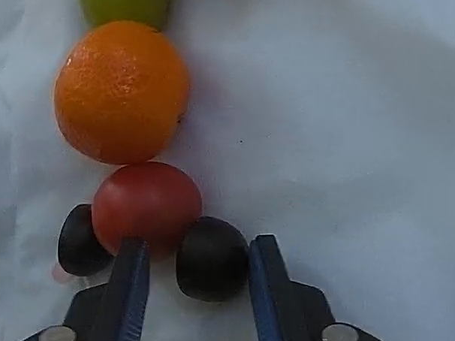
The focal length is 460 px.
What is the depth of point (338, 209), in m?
0.123
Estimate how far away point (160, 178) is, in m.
0.134
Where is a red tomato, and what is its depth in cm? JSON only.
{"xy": [152, 201], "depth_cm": 13.0}
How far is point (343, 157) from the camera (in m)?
0.125
